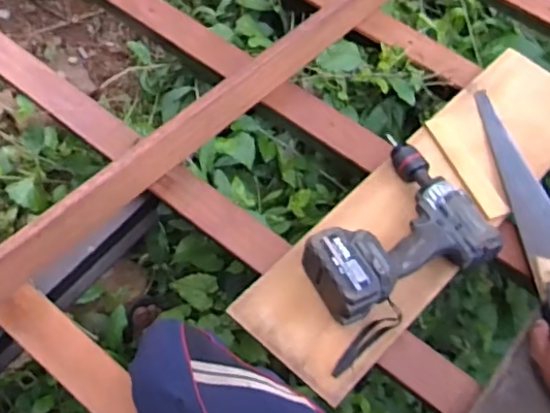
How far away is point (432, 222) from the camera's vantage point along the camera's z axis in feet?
2.698

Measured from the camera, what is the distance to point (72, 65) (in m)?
1.346

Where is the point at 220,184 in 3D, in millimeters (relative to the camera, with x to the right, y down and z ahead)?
(-91, -37, 971)

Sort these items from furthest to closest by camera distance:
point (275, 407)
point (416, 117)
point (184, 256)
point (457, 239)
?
point (416, 117), point (184, 256), point (457, 239), point (275, 407)

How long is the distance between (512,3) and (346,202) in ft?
1.811

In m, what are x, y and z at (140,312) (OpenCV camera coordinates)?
(-0.251, 0.198, 1.084)

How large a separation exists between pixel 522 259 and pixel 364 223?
226 mm

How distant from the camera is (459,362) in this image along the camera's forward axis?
111.8 cm

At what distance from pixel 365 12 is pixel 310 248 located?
1.670 ft

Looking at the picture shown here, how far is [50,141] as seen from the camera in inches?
38.47

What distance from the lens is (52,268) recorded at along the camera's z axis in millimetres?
845

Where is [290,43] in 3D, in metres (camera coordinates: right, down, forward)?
(0.025, -0.261, 0.938)

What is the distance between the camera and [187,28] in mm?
1038

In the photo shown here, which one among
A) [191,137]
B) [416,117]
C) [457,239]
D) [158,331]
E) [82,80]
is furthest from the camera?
[82,80]

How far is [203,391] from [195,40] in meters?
0.628

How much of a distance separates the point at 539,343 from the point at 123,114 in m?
0.939

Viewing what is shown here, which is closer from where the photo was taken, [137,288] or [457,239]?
[457,239]

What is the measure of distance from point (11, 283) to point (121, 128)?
306 mm

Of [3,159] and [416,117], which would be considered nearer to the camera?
[3,159]

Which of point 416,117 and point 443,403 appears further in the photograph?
point 416,117

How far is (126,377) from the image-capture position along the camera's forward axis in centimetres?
74.0

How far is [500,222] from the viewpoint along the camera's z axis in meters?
0.866

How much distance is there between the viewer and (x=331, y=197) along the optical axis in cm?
109.3
